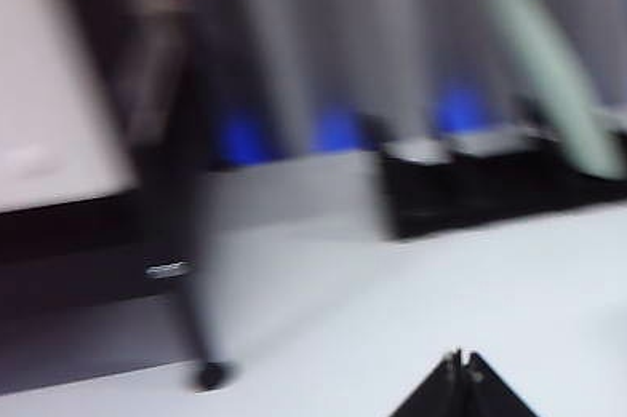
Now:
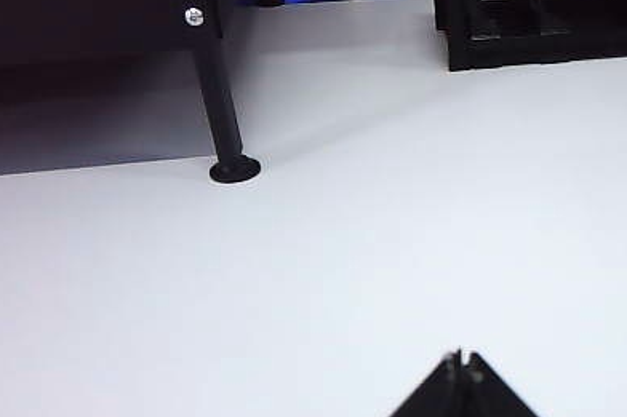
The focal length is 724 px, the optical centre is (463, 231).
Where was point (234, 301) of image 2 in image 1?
out of view
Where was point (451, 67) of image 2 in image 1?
[394, 236]
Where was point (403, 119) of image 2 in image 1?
[351, 302]
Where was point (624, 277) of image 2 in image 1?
out of view
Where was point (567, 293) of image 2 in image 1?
out of view
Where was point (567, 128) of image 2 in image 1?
[491, 303]
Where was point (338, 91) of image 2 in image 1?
[292, 273]
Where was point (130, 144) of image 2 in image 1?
[110, 351]
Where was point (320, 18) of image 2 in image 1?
[271, 182]
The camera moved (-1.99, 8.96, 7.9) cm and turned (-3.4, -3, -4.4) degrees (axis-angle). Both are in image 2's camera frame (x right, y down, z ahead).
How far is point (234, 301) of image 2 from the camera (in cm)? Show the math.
Same point in image 1: out of view, so can't triangulate
Estimated depth ≈ 31.8 cm
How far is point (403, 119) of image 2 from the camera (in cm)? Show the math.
Same point in image 1: (351, 302)
Lens distortion: small
With the camera's turn undone = (351, 302) rotated by (3.4, 3, 4.4) degrees = (386, 251)
Disparity in y = 251 - 119 = 132 px
Pixels from centre = 251 - 231 = 20 px
Depth = (focal length · move down - pixels from centre · move ahead) / disparity = (724 · 8.96 - 20 · 7.9) / 132 = (6487.04 - 158) / 132 = 6329.04 / 132 = 47.9 cm
